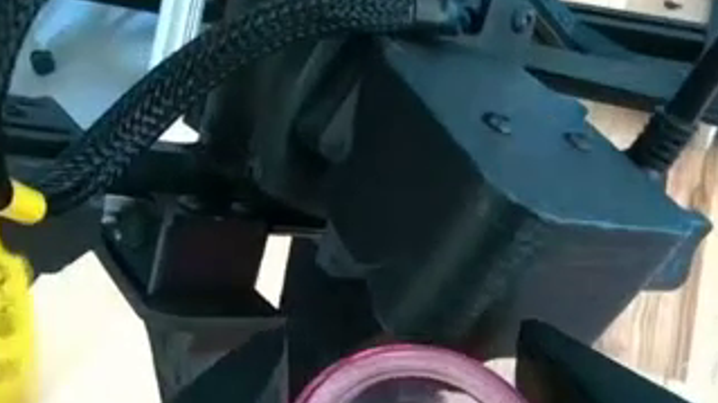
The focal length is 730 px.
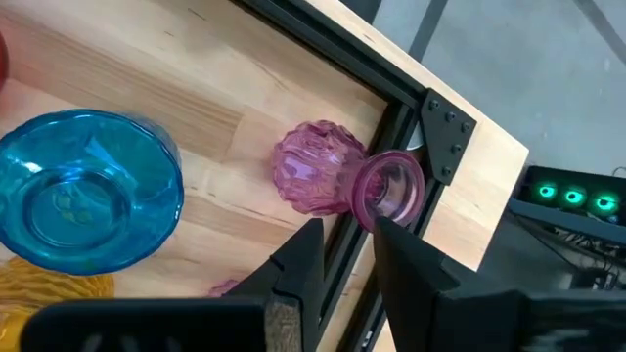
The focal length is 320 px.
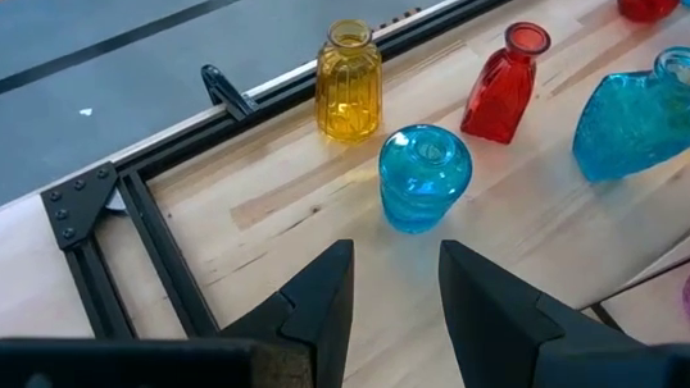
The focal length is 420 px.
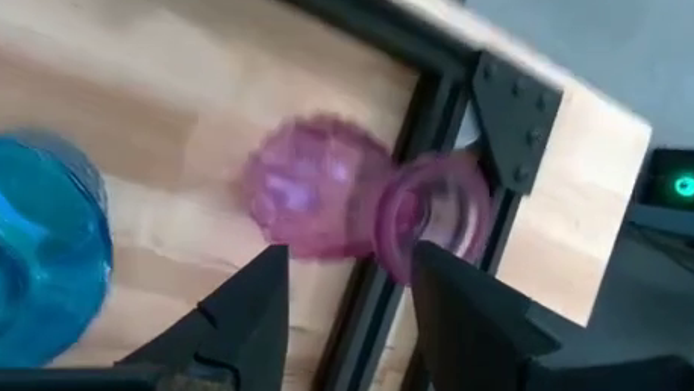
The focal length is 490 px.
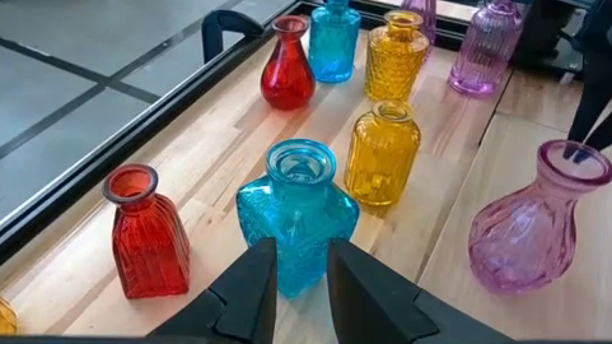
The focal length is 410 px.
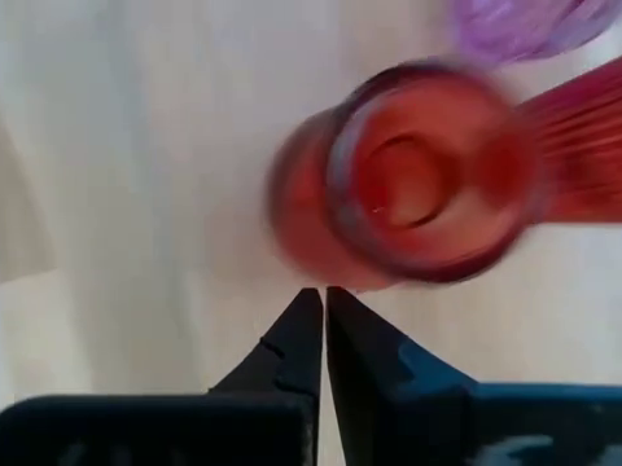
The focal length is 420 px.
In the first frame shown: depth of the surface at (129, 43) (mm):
1914
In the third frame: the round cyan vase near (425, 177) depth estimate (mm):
291
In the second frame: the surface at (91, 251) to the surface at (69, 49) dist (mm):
126
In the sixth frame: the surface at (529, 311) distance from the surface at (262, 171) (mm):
135
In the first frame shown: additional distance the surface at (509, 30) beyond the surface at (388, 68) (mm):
31
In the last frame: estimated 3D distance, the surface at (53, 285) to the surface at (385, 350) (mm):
206
